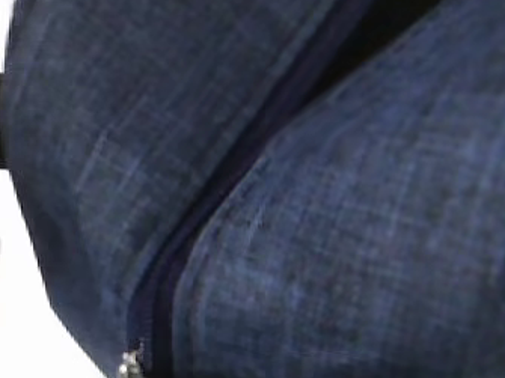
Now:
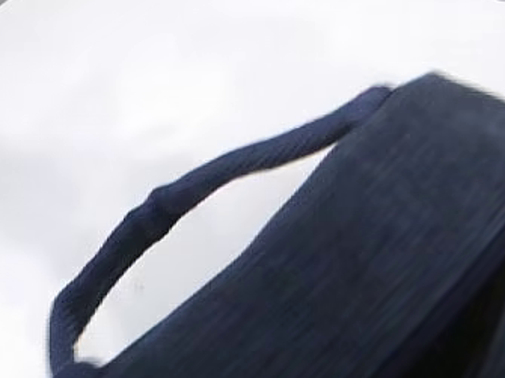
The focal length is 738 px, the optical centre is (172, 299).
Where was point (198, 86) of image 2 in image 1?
out of view
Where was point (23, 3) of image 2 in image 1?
out of view
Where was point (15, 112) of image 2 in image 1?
out of view
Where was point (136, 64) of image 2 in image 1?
out of view
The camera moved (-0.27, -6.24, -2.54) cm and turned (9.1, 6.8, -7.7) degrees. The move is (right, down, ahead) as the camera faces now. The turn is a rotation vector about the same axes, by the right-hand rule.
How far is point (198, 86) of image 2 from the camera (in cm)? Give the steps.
In image 1: out of view, so can't triangulate
Depth by eye ≈ 55.5 cm
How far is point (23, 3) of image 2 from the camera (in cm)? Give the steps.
In image 1: out of view, so can't triangulate
Depth by eye ≈ 71.4 cm
